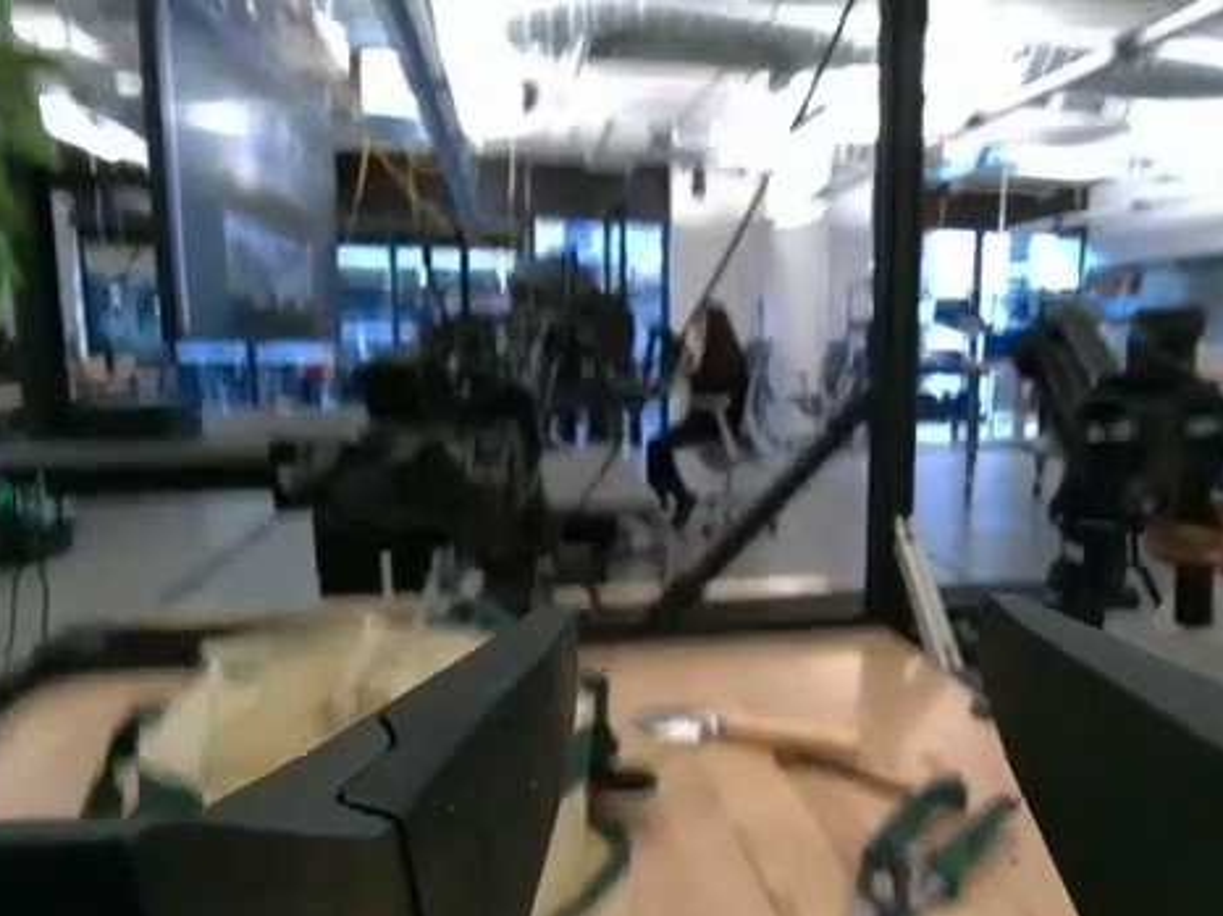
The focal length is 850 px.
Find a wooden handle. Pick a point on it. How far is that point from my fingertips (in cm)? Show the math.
Where the fingertips would meet: at (771, 631), depth ≈ 11.0 cm
Wooden handle: at (786, 736), depth ≈ 55.4 cm
Forward = object depth - fingertip depth = 55.4 - 11.0 = 44.4 cm
Right of the fingertips ≈ 5.1 cm
Down from the fingertips ≈ 14.6 cm
Distance = sqrt(forward^2 + right^2 + down^2) = sqrt(44.4^2 + 5.1^2 + 14.6^2) = 47.0 cm
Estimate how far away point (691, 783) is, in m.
0.51
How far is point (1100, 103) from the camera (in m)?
4.41
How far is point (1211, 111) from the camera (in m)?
4.30
